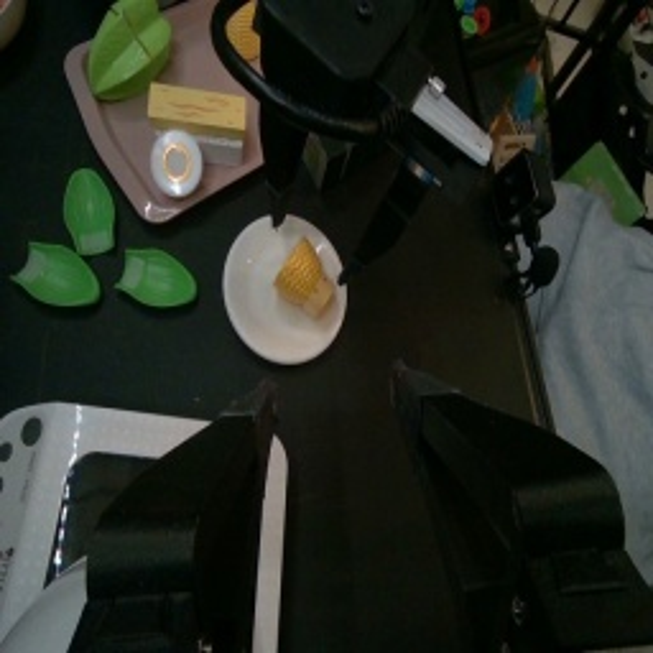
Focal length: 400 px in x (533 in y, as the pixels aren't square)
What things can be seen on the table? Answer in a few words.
Toy food, green leaf-shaped pieces, a tray, a plate, robot grippers
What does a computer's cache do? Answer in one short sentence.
It keeps often-used data close at hand so the computer can get to it faster.
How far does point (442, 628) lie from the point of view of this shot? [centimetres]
31.6cm
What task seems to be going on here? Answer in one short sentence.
A robot arm seems to be picking up or placing a toy food piece with its gripper.
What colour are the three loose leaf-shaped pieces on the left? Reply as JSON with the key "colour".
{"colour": "green"}
